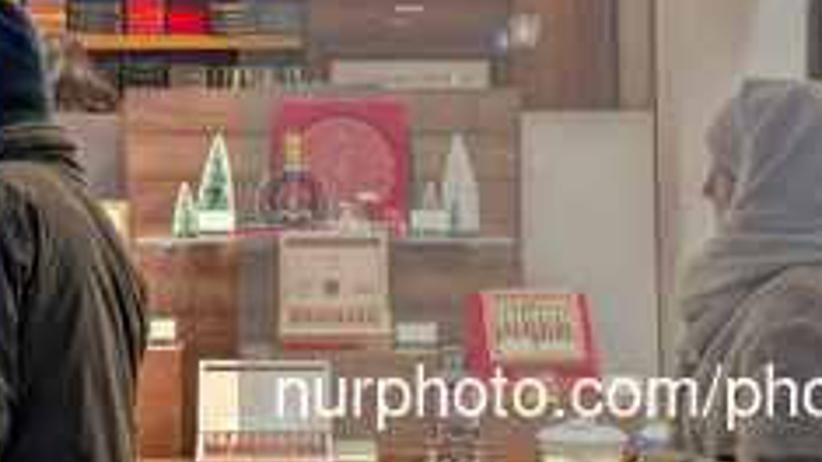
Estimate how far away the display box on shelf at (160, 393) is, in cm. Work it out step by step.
Opposite edges: (160, 342), (160, 460)
Actual size ≈ 29.8 cm
Size in the image = 460 − 342 = 118 px
Focal length ≈ 1710 px
Depth = focal length × actual size / size in the image = 1710 × 29.8 / 118 = 431.8 cm
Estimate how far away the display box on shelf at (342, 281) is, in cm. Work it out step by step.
Opposite edges: (335, 229), (335, 346)
Actual size ≈ 29.1 cm
Size in the image = 346 − 229 = 117 px
Depth = focal length × actual size / size in the image = 1710 × 29.1 / 117 = 425.3 cm
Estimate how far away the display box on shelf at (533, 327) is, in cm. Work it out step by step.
Opposite edges: (472, 333), (593, 334)
Actual size ≈ 29.8 cm
Size in the image = √((593 − 472)² + (334 − 333)²) = 121 px
Depth = focal length × actual size / size in the image = 1710 × 29.8 / 121 = 421.1 cm
